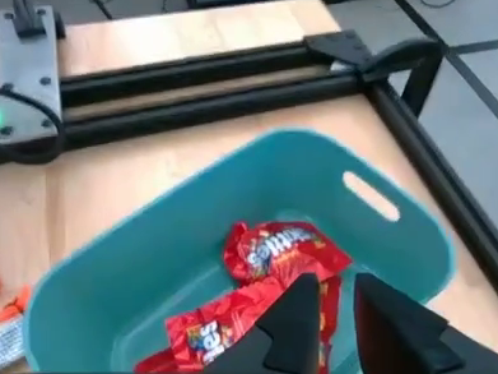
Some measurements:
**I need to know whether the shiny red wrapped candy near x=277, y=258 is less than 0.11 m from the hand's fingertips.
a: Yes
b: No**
b

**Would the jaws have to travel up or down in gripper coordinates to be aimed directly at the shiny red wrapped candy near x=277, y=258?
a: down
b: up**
a

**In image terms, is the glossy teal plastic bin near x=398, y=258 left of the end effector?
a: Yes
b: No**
b

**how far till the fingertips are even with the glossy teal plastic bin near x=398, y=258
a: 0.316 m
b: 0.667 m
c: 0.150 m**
c

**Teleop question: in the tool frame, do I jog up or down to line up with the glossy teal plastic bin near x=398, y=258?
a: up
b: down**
b

